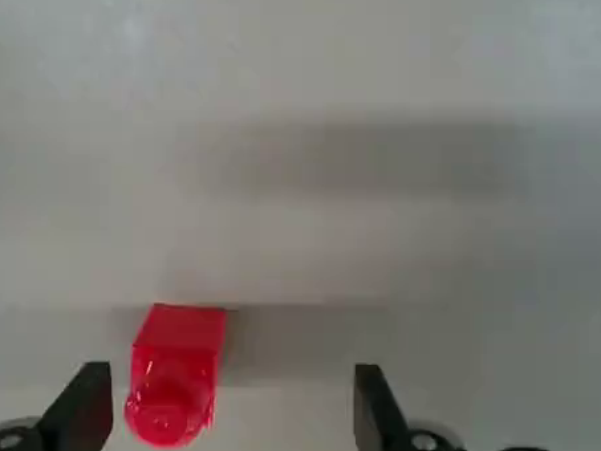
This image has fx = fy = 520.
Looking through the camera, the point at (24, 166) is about 0.193m away.
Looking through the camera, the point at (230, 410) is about 0.226m away.
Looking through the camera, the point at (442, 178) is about 0.206m away.
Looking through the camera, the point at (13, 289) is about 0.205m away.
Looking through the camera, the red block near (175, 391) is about 0.167m away.
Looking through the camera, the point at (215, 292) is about 0.211m away.
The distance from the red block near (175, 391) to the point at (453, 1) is 0.168m.
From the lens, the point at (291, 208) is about 0.205m away.
